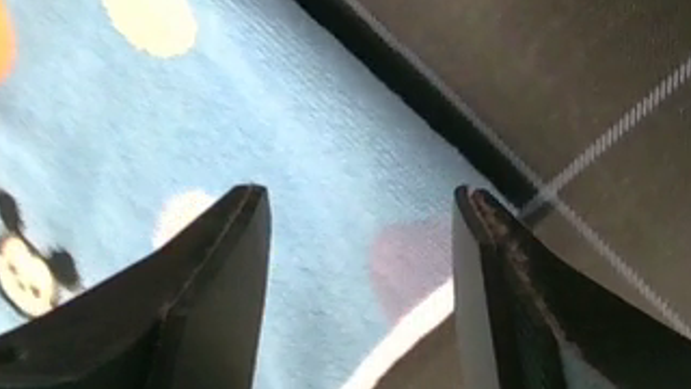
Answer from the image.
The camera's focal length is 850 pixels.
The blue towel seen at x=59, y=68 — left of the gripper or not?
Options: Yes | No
Yes
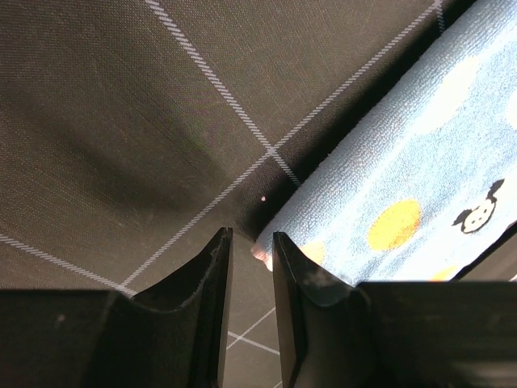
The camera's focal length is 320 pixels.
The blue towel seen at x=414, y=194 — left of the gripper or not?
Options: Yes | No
No
